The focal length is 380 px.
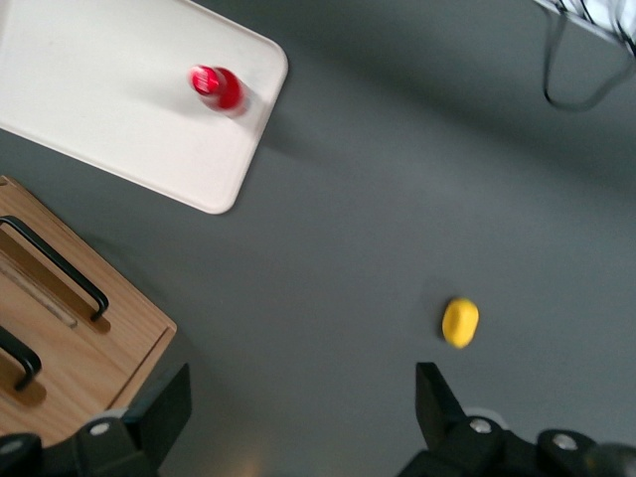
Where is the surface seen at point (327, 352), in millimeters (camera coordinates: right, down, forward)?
(8, 199, 671)

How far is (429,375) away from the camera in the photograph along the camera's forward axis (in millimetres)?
125

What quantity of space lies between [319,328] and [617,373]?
0.59 metres

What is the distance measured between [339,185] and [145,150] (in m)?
0.30

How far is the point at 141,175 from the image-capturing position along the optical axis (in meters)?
0.57

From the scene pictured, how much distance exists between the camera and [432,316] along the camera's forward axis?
2.195 ft

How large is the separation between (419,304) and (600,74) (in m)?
0.46

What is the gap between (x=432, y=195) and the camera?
0.62 meters

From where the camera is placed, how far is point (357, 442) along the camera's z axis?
72.2cm

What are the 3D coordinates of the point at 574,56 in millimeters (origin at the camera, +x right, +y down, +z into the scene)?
(386, -280, 581)

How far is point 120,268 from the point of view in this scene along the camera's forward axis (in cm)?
60.9

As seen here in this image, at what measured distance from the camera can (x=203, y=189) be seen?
58.7cm

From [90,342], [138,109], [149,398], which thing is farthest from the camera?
[138,109]

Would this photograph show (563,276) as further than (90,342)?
Yes

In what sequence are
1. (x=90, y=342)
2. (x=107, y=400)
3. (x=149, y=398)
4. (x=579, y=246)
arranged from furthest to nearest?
(x=579, y=246) > (x=90, y=342) > (x=107, y=400) > (x=149, y=398)

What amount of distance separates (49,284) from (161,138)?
0.25 meters

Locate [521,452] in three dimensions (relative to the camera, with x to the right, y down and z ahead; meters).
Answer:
(0.048, 0.052, 0.092)

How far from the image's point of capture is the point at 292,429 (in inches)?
27.75

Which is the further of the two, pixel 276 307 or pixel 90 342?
pixel 276 307

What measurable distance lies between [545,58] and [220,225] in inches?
22.13

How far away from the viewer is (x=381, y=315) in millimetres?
661

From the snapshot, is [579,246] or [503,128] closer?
[503,128]

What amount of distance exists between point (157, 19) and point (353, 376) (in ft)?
2.10
